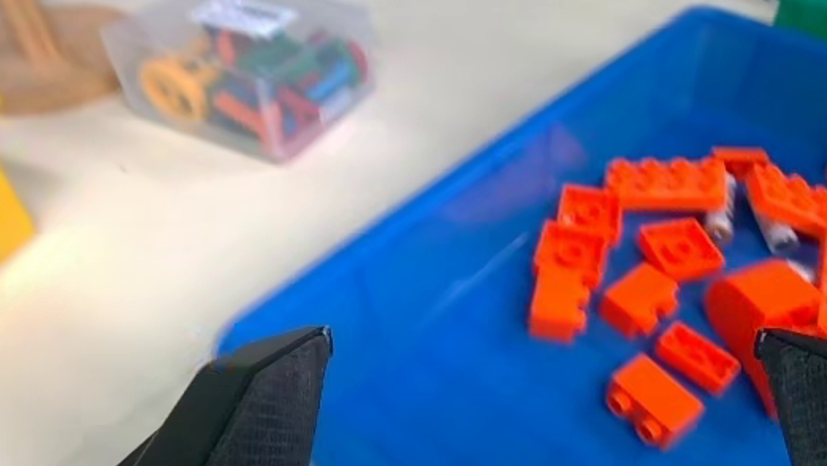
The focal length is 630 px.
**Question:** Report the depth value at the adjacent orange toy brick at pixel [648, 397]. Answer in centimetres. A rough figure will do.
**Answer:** 23

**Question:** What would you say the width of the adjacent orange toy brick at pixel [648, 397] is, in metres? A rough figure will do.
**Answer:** 0.02

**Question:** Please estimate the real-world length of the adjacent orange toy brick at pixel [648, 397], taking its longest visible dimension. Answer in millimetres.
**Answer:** 33

